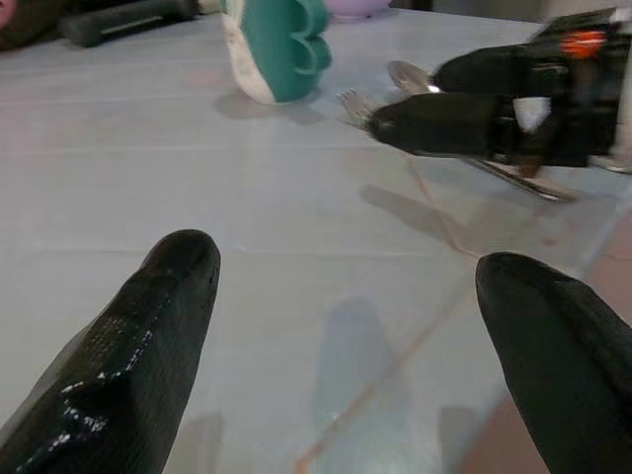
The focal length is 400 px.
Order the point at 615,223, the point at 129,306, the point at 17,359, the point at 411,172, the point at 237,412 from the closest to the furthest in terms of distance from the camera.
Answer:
the point at 129,306
the point at 237,412
the point at 17,359
the point at 615,223
the point at 411,172

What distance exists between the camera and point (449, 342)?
0.146m

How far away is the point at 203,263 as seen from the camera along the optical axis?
87 mm

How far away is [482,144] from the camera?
0.543 feet

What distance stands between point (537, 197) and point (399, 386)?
0.137 m

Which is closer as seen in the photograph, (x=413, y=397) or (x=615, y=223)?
(x=413, y=397)

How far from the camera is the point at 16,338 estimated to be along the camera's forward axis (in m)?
0.158

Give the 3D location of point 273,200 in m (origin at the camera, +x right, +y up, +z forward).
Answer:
(-0.025, 0.018, 0.221)

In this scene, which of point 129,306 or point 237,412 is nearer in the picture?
point 129,306

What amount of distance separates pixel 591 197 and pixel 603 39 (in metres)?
0.087

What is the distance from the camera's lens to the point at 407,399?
0.426 feet

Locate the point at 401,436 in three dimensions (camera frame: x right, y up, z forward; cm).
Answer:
(2.5, -6.2, 12.1)

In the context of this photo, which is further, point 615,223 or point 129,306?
point 615,223

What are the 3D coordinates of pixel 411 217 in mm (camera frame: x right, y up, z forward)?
(47, 8, 204)

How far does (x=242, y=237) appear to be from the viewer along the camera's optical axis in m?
0.198

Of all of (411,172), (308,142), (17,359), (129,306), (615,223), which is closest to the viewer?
(129,306)

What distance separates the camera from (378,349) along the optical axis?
145 millimetres

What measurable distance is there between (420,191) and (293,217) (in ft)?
0.237

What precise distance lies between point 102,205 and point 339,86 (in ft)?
0.724

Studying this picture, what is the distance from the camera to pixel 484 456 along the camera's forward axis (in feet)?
0.377

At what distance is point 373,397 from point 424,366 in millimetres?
21

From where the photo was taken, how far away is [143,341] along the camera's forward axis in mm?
61
